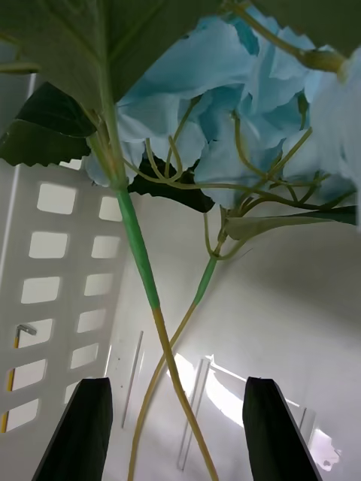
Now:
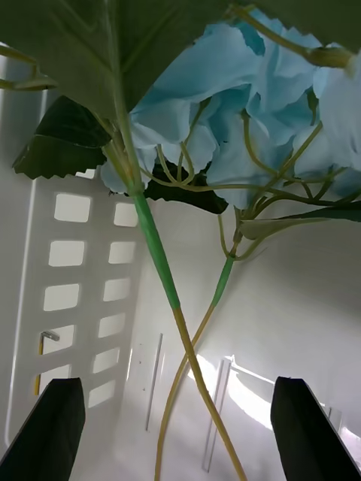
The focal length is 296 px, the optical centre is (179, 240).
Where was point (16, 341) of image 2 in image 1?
out of view
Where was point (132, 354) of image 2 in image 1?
[111, 350]
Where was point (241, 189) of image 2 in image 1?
[229, 189]
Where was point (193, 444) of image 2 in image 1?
[168, 442]
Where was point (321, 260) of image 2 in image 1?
[303, 263]
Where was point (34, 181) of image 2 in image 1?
[16, 168]
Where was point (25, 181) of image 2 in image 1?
[7, 168]
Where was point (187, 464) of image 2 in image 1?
[161, 463]
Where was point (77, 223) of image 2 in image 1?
[61, 215]
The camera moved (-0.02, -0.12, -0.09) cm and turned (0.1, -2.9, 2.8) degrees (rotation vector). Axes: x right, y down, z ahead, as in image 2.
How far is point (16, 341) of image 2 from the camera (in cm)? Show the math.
Same point in image 1: out of view, so can't triangulate
Estimated depth ~ 15.6 cm
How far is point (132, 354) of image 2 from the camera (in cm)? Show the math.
Same point in image 1: (111, 350)
Lens distortion: small
With the camera's turn undone = (111, 350) rotated by (-0.1, 2.9, -2.8) degrees = (132, 352)
Disparity in y = 352 - 354 = -2 px, too small to triangulate
Estimated depth ~ 22.3 cm
